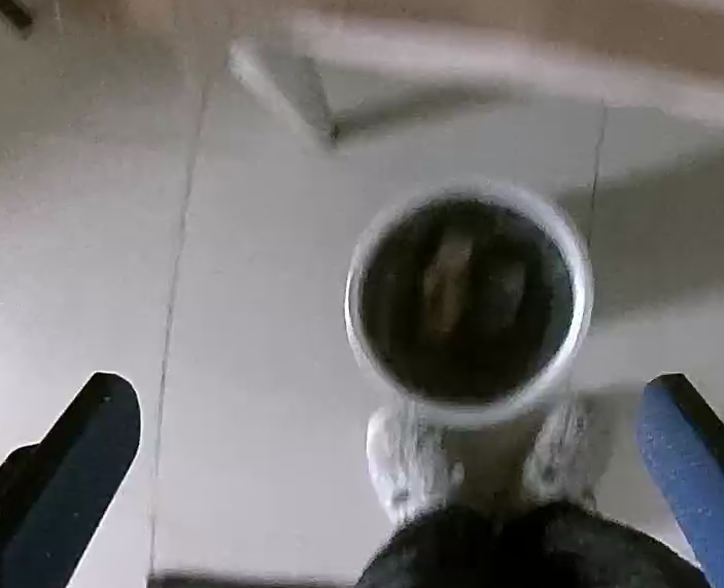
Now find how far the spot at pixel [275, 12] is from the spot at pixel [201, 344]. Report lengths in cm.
75.3 centimeters

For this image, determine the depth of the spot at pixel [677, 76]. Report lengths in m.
0.179 meters

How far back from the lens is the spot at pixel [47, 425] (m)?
0.912 meters

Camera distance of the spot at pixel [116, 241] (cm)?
89.3 centimeters

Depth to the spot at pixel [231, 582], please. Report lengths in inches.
35.4 inches

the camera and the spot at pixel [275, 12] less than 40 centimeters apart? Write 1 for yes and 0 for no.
1

